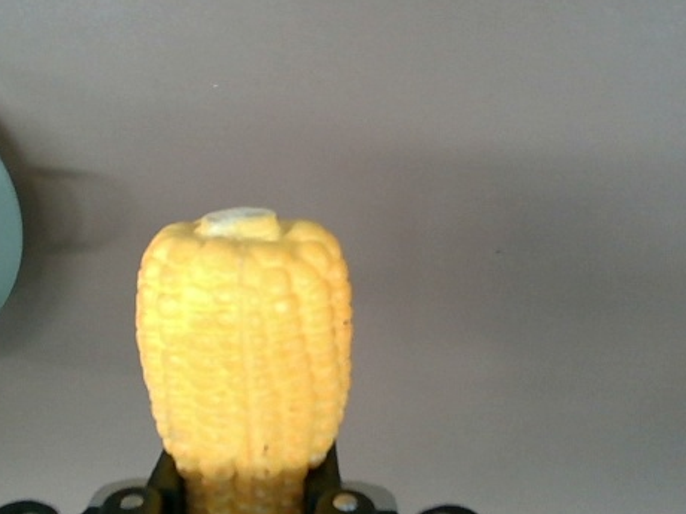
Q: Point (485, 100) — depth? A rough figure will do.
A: I'd estimate 18 inches.
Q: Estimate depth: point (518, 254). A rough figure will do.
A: 20 inches from the camera.
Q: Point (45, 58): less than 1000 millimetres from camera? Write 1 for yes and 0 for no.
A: 1
